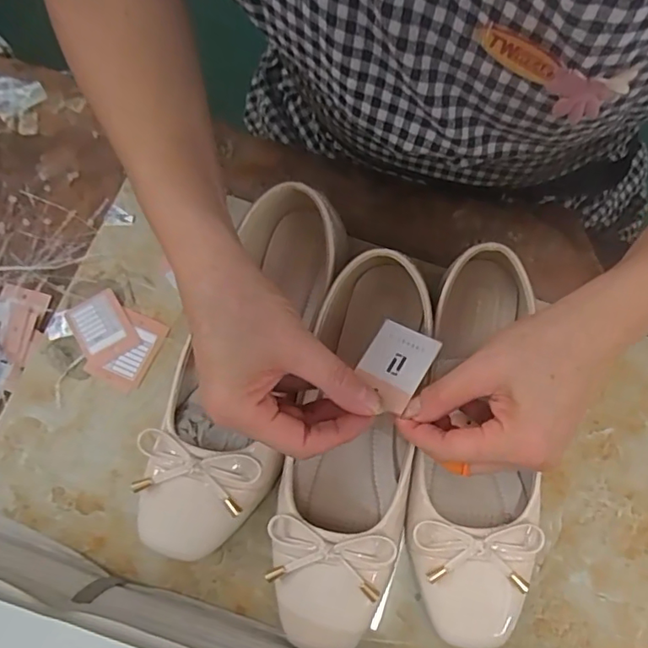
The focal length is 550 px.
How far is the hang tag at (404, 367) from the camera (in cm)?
31.4
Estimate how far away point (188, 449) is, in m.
0.321
